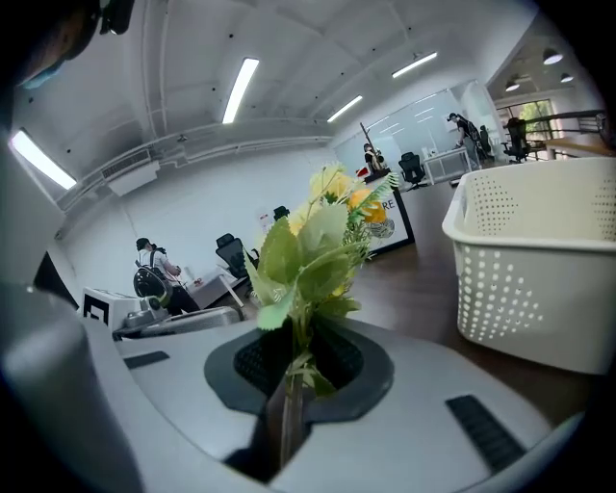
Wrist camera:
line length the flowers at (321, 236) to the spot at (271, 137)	4.48 m
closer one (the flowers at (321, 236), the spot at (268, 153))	The flowers at (321, 236)
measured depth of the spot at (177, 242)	2.44 m
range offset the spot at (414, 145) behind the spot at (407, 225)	2.71 m
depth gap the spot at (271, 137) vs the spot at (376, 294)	3.13 m
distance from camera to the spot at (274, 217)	3.71 m
